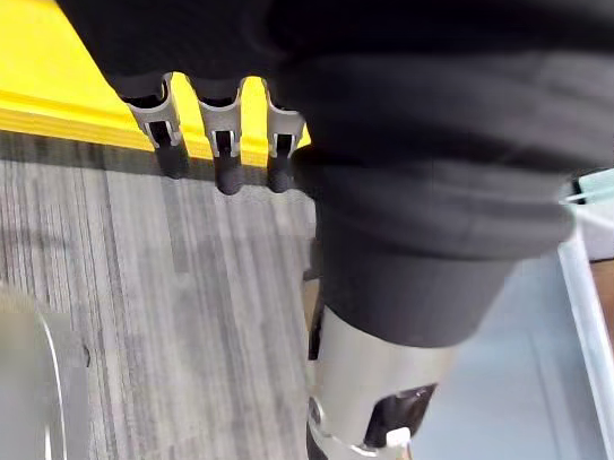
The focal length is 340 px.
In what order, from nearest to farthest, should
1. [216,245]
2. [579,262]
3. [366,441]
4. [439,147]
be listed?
[439,147], [366,441], [579,262], [216,245]

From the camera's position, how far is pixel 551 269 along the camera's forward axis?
17.92 inches

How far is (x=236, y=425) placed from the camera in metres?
0.572

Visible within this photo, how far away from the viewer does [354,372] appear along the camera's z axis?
72 millimetres

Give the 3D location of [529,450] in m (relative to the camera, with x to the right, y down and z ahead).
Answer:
(0.313, 0.311, 0.487)

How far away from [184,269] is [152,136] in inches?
18.88

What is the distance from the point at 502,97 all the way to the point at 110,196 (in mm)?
596

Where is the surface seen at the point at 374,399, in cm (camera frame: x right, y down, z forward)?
(1.4, 3.7, 7.4)

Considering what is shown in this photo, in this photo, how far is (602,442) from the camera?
41.5 cm

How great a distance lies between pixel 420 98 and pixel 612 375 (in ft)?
1.727

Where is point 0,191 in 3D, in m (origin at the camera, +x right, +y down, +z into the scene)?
(-0.412, -0.052, 0.445)

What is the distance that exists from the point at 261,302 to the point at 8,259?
1.308ft

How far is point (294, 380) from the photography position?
0.673m

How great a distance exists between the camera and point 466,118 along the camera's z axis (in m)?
0.045

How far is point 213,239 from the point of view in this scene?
25.09 inches

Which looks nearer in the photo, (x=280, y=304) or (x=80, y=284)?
(x=80, y=284)

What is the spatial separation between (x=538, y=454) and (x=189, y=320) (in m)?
0.551

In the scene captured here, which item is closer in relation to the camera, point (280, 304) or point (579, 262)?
point (579, 262)

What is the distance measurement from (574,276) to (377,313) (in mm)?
490

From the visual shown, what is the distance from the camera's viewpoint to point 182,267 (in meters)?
0.584

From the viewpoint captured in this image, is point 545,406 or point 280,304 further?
point 280,304

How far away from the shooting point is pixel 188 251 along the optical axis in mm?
597

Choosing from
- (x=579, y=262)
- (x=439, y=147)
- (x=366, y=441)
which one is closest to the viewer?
(x=439, y=147)
